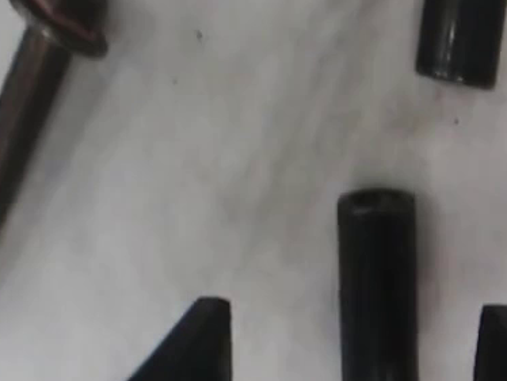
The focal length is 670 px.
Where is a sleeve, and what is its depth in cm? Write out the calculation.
Position in the image: (376, 296)
Opposite edges: (340, 300), (417, 299)
Size in pixels = sqrt((417 - 340)^2 + (300 - 299)^2) = 77 px
Actual size ≈ 1.6 cm
Depth = focal length * actual size / size in pixels = 670 * 1.6 / 77 = 13.9 cm
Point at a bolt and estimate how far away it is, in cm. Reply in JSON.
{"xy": [10, 147], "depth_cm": 13.3}
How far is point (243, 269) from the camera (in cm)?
14.8
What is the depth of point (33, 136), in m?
0.135
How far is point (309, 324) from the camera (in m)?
0.151
